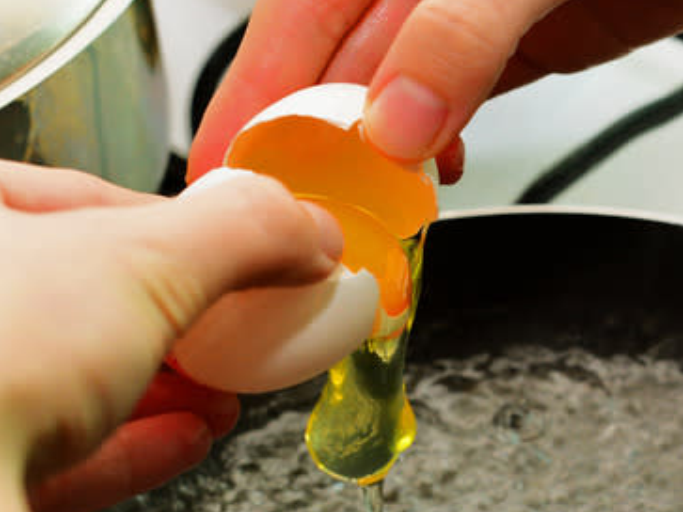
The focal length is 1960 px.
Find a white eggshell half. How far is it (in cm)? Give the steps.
Pixel: (277, 328)
Endpoints: (172, 356), (379, 302)
Span in the image = sqrt((379 - 172)**2 + (356 - 302)**2) = 214 px
Physical span ~ 3.8 cm
Distance = focal length * physical span / span in the image = 1960 * 3.8 / 214 = 34.8 cm
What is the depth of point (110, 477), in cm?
38.4
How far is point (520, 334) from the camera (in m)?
0.491
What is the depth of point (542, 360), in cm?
48.8
